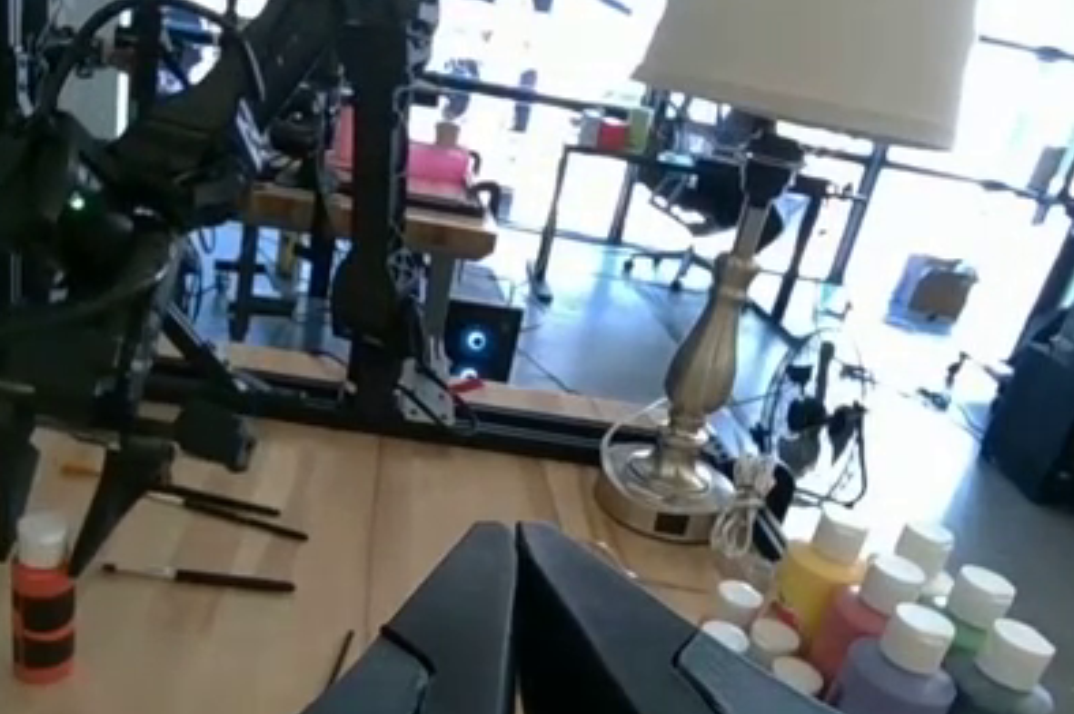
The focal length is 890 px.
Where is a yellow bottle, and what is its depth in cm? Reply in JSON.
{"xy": [821, 568], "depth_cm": 50.3}
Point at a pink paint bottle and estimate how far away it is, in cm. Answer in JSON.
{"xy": [860, 614], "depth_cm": 46.4}
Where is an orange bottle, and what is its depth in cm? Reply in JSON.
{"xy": [42, 560], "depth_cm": 47.1}
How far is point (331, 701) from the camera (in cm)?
6.4
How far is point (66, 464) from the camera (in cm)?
71.9
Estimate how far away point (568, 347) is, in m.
3.621
